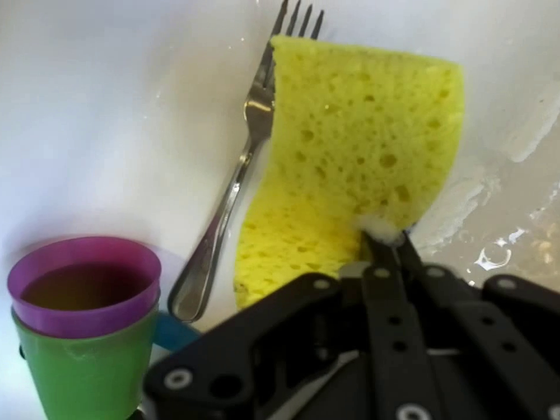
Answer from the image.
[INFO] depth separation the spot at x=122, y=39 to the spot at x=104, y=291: 39mm
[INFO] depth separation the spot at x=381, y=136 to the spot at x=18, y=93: 116mm
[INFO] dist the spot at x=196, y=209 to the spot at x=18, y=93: 120mm
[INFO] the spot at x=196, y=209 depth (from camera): 271mm
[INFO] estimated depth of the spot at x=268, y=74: 242mm
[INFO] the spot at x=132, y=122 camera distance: 258mm
